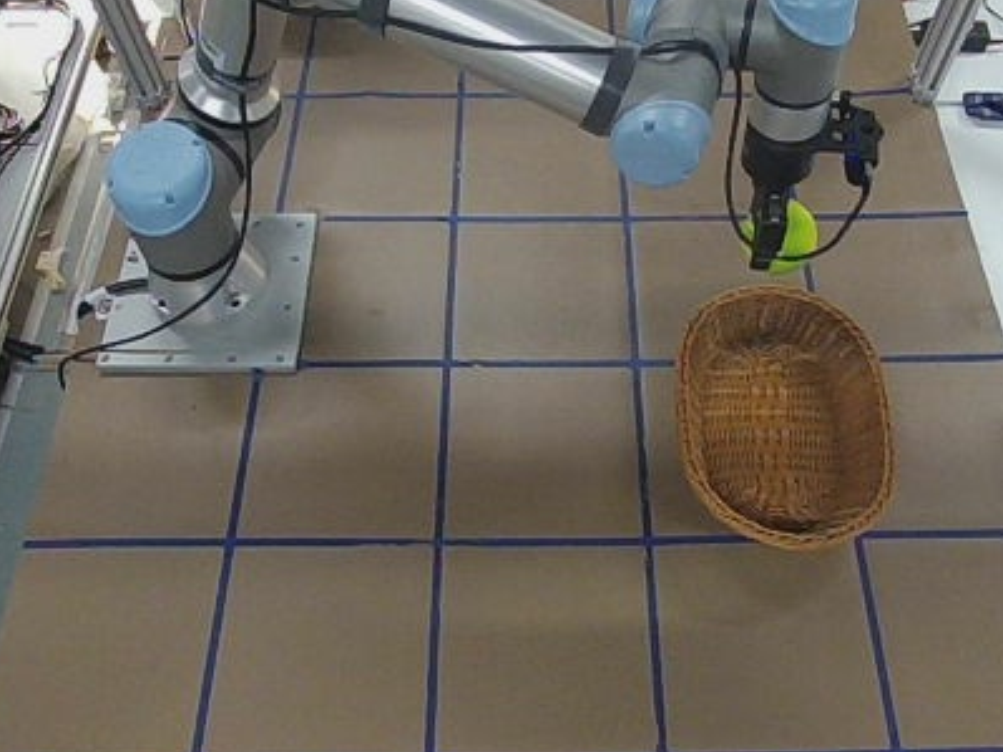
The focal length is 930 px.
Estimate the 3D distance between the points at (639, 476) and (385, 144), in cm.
64.6
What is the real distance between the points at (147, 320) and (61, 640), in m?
0.41
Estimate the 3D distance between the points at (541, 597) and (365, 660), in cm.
20.2
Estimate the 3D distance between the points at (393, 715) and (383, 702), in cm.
1.7
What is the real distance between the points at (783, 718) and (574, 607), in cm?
24.6
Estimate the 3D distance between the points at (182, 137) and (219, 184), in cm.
6.4
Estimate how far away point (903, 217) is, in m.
1.30
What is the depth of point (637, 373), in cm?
117.7
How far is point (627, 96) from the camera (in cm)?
74.3
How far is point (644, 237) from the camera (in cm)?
128.2
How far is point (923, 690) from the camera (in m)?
0.98
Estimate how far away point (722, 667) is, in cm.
99.4
